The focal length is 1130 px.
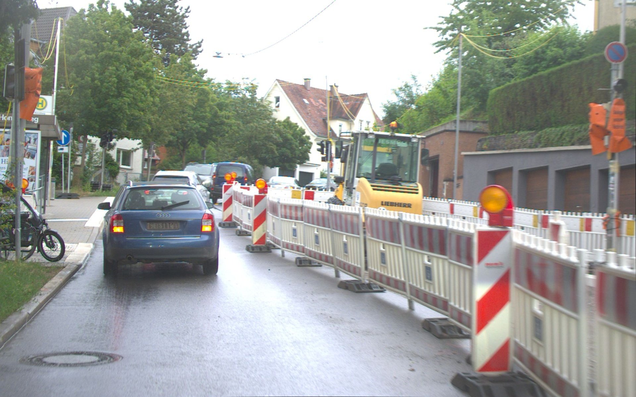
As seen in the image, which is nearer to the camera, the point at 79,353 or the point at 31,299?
the point at 79,353

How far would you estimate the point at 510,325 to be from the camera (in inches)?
314

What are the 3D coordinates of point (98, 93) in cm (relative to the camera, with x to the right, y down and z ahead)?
(-910, -420, 4748)

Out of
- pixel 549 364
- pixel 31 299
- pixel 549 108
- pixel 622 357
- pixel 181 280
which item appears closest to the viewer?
pixel 622 357

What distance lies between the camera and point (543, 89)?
31.1 m

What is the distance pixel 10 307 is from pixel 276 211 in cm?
1112

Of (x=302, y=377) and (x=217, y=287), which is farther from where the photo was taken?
(x=217, y=287)

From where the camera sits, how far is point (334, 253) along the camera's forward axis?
17.7 meters

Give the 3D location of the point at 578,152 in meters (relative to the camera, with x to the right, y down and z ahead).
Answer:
(6.37, -1.02, 27.48)

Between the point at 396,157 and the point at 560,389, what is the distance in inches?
613

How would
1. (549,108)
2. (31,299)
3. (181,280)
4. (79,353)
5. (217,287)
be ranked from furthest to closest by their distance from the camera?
(549,108), (181,280), (217,287), (31,299), (79,353)

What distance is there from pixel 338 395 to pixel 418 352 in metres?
2.12

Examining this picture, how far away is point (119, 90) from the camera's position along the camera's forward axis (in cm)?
4761

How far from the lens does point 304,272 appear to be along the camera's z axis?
713 inches

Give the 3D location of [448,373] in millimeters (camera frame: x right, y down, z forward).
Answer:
(1026, 1381, 8786)

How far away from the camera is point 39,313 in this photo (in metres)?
11.9

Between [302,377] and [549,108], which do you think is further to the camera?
[549,108]

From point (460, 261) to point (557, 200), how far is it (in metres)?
19.2

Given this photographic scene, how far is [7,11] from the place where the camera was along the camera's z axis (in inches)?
589

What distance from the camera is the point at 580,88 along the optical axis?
2848 cm

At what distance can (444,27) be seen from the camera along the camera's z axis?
60564 mm

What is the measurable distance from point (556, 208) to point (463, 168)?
28.9 feet

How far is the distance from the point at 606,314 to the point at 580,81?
2298 cm
